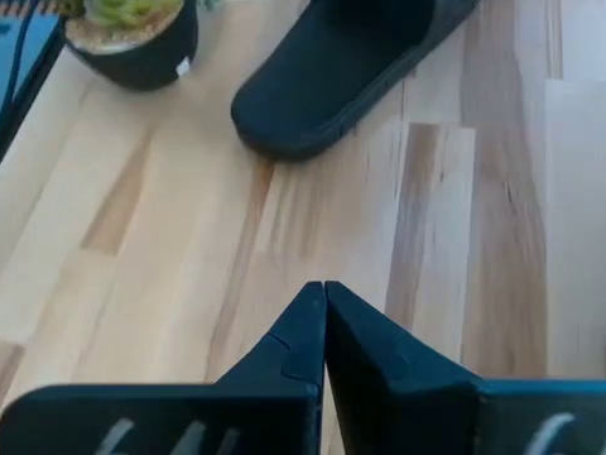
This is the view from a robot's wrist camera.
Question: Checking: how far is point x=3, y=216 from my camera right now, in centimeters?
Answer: 29.5cm

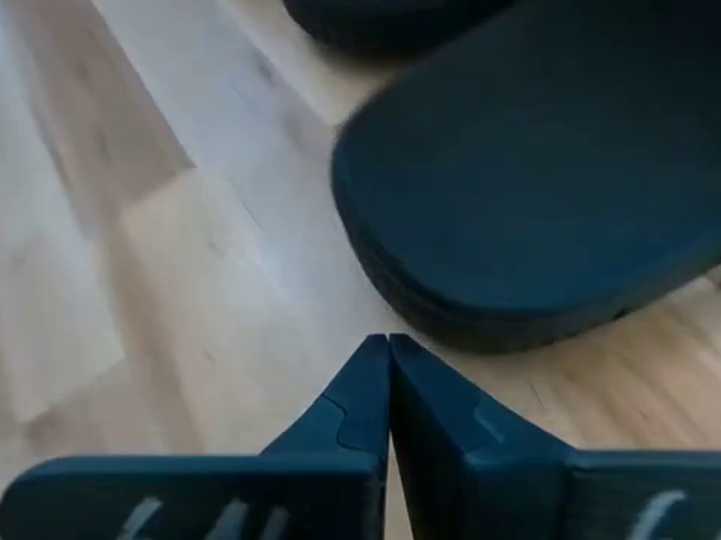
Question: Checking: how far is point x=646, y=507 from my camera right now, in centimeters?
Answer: 3.5cm

